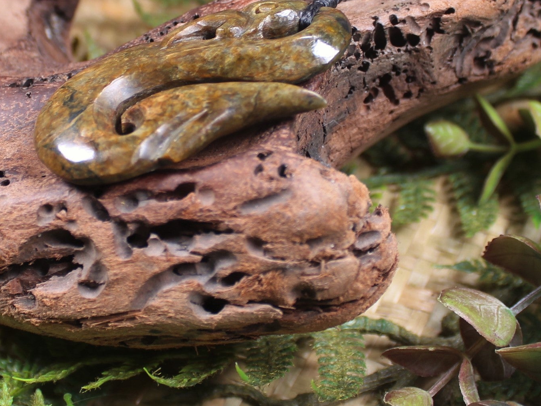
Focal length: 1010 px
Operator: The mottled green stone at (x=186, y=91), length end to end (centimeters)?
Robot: Approximately 5.5 cm
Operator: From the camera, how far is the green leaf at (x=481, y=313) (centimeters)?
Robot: Approximately 16.8 cm
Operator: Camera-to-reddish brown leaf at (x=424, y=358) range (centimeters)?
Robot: Approximately 17.5 cm
